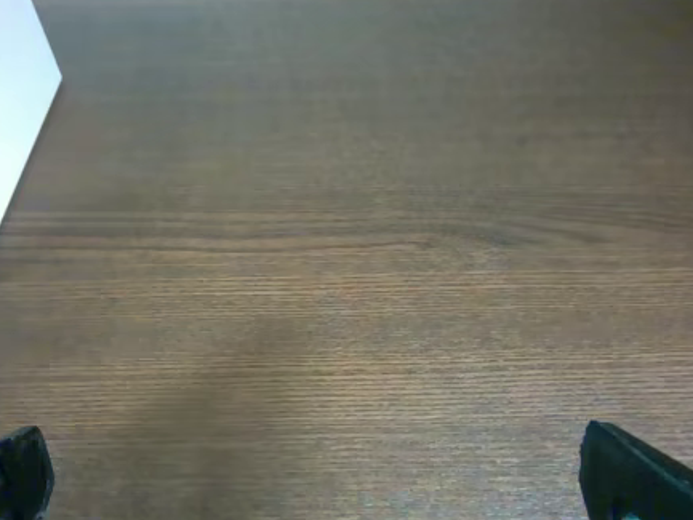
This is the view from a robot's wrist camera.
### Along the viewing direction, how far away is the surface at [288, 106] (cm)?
Maybe 35.8 cm.

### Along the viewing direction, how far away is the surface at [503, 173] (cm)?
Maybe 33.2 cm.

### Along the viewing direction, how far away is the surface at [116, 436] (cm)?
Maybe 21.4 cm.

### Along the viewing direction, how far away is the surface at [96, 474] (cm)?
Maybe 20.4 cm.

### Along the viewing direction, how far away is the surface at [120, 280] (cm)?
Maybe 26.1 cm.

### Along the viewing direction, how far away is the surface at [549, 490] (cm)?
Maybe 21.8 cm.

